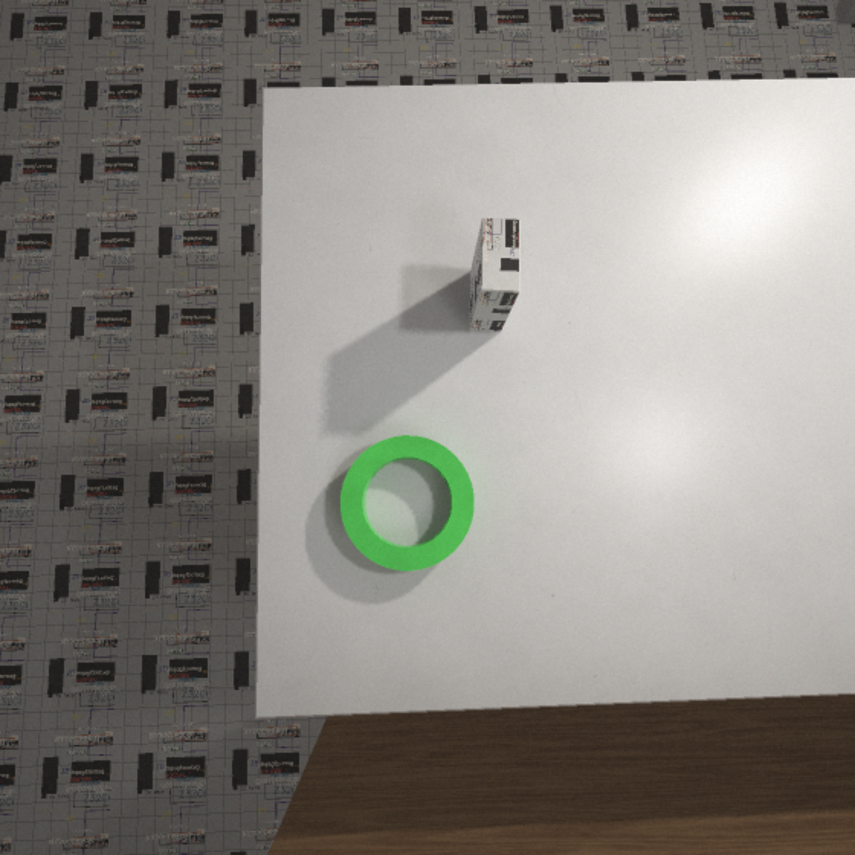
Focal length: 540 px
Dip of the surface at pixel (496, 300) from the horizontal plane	90 deg
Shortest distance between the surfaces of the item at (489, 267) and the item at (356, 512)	11.1 cm
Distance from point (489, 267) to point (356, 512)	22.5 cm
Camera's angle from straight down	8 deg
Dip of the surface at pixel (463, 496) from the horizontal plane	0 deg
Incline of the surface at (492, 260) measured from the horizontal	0 deg
